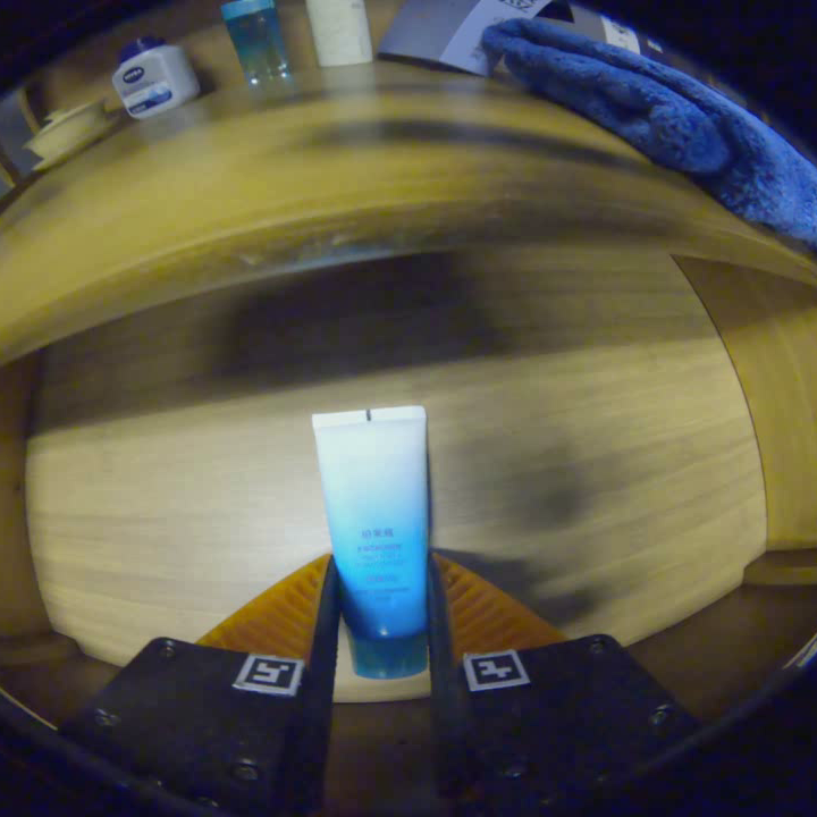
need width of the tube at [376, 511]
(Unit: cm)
roughly 4 cm
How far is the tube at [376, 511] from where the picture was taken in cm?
Its depth is about 13 cm.
